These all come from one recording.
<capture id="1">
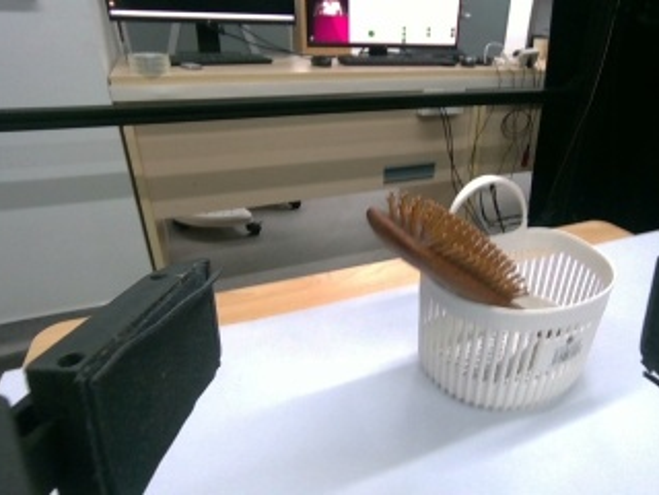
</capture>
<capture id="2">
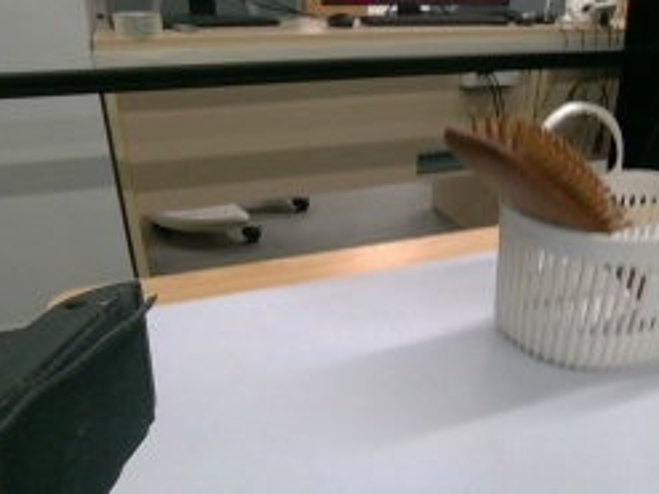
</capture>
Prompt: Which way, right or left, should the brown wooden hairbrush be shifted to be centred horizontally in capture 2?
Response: left

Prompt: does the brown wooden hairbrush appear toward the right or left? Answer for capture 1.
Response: right

